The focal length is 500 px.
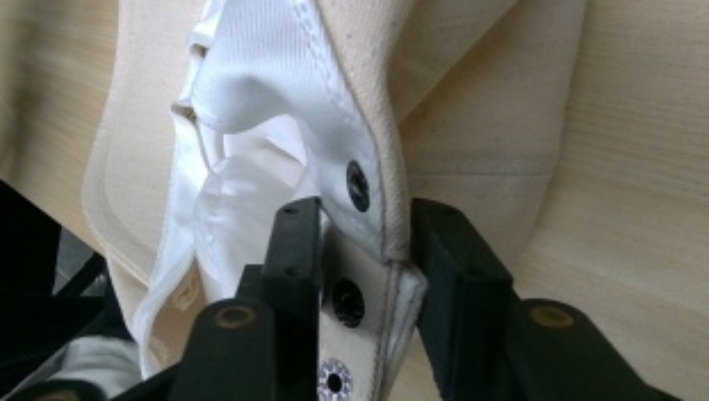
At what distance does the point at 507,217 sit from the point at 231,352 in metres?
0.11

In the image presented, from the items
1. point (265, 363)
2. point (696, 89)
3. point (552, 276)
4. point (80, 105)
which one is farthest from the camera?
point (80, 105)

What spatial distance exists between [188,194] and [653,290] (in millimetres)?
173

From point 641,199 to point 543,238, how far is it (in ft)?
0.10

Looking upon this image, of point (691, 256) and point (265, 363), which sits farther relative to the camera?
point (691, 256)

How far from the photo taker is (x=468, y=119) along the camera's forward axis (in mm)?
138

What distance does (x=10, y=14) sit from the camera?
385 millimetres

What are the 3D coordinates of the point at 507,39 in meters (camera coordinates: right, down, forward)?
(0.042, -0.044, 0.139)

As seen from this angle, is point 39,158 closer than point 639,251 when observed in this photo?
No

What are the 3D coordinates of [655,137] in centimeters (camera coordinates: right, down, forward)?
(8.5, -1.8, 14.6)

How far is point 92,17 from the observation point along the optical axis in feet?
1.04

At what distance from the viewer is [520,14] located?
5.46 inches

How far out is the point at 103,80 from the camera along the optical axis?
1.026ft

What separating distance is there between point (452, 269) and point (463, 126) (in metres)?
0.07

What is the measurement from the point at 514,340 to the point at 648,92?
0.360ft

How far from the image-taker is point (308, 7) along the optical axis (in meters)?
0.09

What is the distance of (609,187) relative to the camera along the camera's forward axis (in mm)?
154

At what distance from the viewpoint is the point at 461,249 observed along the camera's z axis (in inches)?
3.34

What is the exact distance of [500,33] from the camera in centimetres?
13.7

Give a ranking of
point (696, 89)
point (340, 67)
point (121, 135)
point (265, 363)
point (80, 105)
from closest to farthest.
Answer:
point (265, 363), point (340, 67), point (696, 89), point (121, 135), point (80, 105)

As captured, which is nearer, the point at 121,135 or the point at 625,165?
the point at 625,165

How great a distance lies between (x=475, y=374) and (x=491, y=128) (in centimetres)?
8.1

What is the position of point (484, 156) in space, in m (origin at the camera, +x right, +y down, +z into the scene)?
(0.036, -0.013, 0.143)
